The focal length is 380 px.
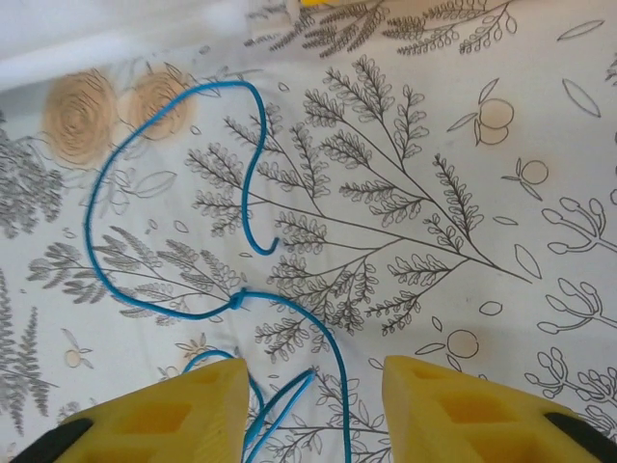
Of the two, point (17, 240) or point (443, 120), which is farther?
point (17, 240)

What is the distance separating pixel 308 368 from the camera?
0.130 m

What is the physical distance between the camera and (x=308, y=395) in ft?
0.427

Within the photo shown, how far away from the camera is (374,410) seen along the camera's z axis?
12.3 cm

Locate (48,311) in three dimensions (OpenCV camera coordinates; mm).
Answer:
(-118, 36, 167)

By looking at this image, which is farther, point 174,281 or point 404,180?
point 174,281

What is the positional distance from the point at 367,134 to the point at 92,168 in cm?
11.6

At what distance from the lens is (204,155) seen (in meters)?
0.140

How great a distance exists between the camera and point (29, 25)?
0.371 ft

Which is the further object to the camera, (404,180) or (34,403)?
(34,403)

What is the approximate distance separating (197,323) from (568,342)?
12.3 centimetres

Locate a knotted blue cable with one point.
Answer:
(239, 300)

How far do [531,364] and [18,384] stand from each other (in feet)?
0.702

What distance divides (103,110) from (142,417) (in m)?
0.132

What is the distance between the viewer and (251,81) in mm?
134

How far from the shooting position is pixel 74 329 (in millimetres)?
163

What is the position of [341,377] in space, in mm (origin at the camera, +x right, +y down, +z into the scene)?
(10, 49, 126)

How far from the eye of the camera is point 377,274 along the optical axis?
12.2 centimetres
